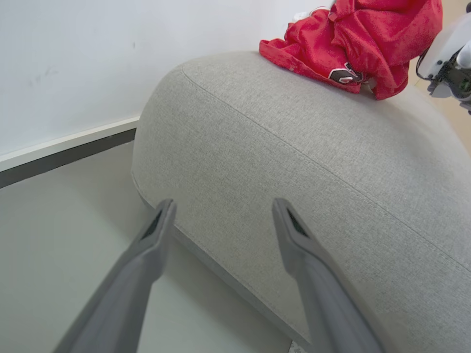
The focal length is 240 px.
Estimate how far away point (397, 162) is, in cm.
28.1
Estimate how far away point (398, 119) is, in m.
0.36
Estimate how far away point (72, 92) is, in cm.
46.2
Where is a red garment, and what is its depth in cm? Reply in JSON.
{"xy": [365, 36], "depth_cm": 31.8}
